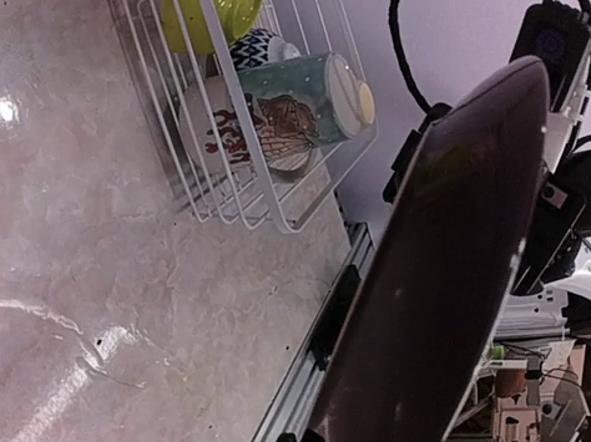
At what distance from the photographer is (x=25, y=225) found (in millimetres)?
261

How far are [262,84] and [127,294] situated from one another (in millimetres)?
199

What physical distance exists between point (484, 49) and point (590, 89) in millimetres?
454

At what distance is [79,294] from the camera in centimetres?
29.4

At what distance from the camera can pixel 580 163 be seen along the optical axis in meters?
0.251

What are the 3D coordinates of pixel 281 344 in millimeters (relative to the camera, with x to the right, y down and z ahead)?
(-19, 151, 527)

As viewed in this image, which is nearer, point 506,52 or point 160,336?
point 160,336

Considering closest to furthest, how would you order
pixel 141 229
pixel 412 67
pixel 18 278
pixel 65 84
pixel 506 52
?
pixel 18 278 < pixel 65 84 < pixel 141 229 < pixel 506 52 < pixel 412 67

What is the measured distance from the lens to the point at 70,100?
11.83 inches

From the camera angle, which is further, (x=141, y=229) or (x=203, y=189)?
(x=203, y=189)

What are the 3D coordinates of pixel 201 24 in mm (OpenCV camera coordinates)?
(-75, -153, 316)

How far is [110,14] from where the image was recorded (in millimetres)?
337

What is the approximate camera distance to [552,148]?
0.199m

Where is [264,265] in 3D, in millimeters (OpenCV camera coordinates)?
(-36, 53, 518)

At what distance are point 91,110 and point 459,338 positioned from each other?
0.337 m

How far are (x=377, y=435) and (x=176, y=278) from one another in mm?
343

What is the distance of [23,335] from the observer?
0.812ft

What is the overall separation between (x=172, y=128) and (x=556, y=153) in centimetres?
32.5

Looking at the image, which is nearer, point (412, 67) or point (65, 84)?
point (65, 84)

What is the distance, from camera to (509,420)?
3203mm

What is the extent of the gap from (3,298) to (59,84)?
161mm

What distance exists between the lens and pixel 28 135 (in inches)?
10.51

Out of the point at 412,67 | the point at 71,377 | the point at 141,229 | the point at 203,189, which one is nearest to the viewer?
the point at 71,377
